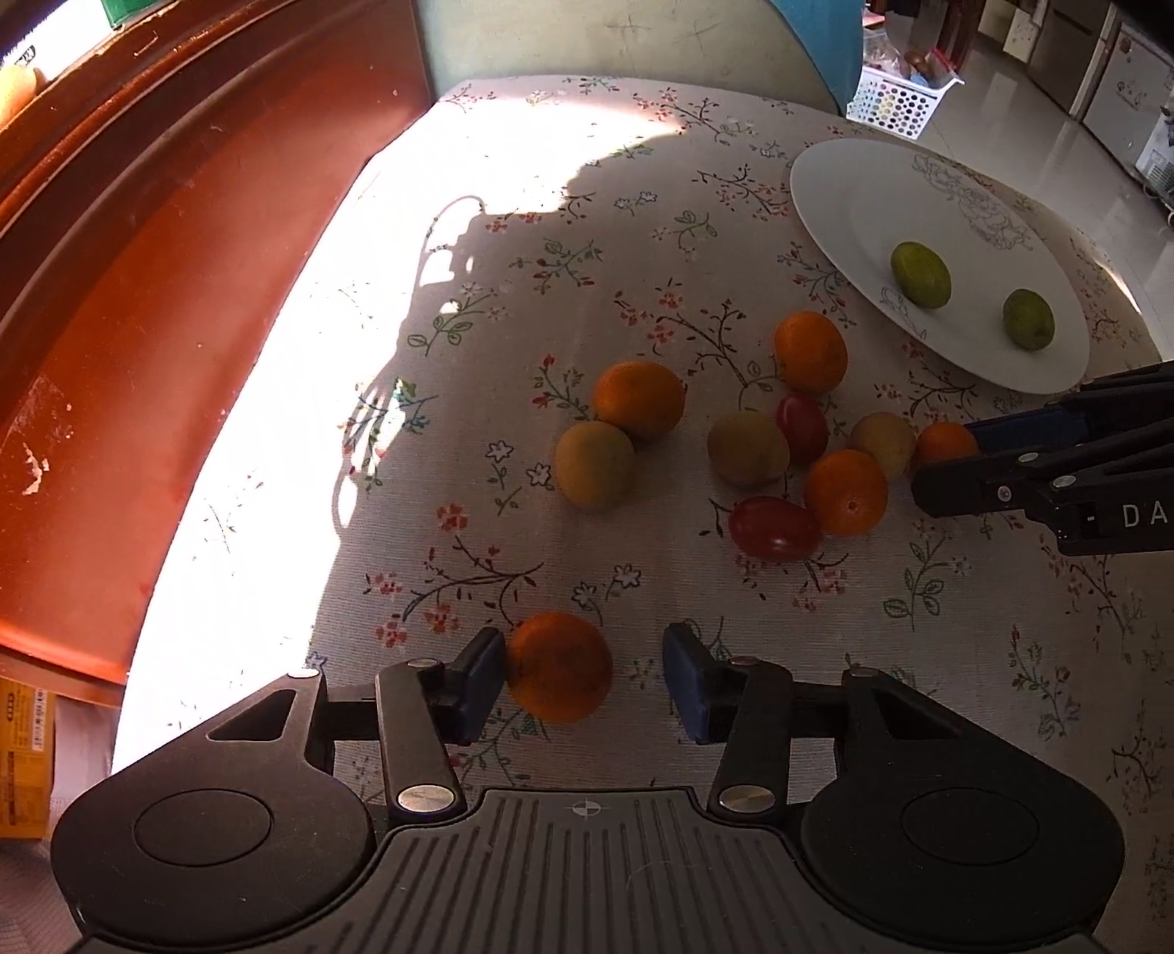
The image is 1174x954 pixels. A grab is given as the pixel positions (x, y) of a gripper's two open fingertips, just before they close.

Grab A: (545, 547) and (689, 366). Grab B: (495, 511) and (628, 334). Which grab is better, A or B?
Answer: A

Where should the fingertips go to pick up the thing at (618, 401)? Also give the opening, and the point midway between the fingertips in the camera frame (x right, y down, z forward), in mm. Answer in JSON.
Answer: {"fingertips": [[558, 408], [674, 478]], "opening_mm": 50, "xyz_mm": [9, -23, 192]}

